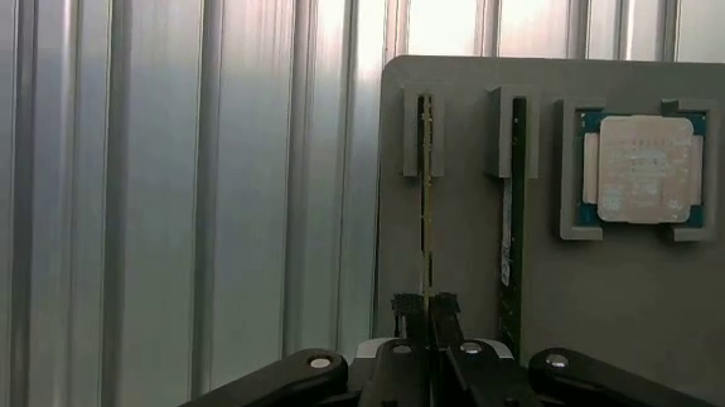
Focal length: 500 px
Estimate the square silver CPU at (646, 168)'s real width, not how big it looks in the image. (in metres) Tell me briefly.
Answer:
Probably around 0.039 metres.
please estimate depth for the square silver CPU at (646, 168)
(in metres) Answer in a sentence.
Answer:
That's 0.197 metres.
